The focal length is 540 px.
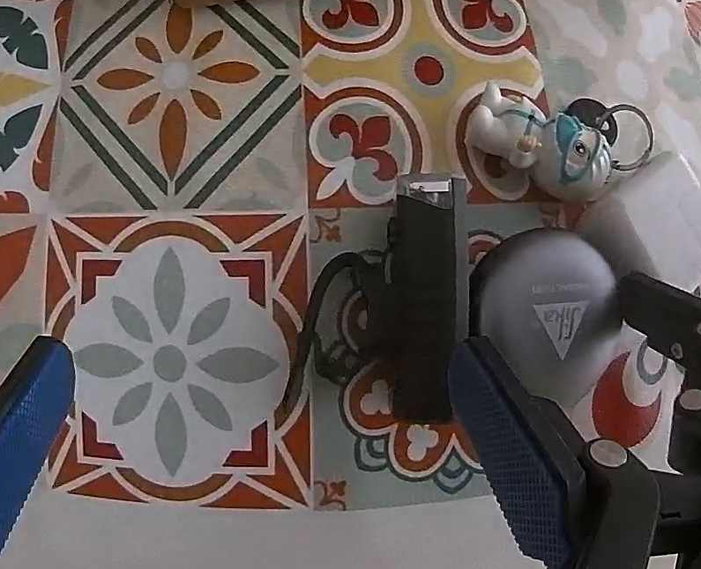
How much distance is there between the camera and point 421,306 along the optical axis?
14.9 cm

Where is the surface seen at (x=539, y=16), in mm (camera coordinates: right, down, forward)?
(81, -104, 191)

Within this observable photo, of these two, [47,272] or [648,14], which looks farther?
[648,14]

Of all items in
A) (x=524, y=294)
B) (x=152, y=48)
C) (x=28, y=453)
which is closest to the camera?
(x=28, y=453)

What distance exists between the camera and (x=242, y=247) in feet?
0.564

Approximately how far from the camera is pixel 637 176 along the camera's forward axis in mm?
163

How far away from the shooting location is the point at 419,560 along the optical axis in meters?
0.170

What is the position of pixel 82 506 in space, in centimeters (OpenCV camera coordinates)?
(-8.7, 8.0, 16.0)

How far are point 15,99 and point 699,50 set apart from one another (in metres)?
0.299

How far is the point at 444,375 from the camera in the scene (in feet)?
0.486

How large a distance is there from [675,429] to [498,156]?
0.113 meters

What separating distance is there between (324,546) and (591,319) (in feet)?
0.361

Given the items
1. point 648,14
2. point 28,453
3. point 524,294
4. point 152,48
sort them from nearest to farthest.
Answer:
point 28,453, point 524,294, point 152,48, point 648,14

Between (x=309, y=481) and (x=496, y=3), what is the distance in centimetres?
18.8

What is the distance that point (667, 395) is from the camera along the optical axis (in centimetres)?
18.4

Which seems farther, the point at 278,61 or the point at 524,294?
the point at 278,61

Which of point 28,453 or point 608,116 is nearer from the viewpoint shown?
point 28,453

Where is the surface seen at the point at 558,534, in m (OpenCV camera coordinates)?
(0.033, 0.039, 0.073)

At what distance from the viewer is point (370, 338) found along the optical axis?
0.506ft

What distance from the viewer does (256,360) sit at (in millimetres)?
170

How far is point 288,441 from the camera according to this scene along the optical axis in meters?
0.169

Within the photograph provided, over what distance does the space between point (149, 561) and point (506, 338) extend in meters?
0.137

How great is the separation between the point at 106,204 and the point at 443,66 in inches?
5.11
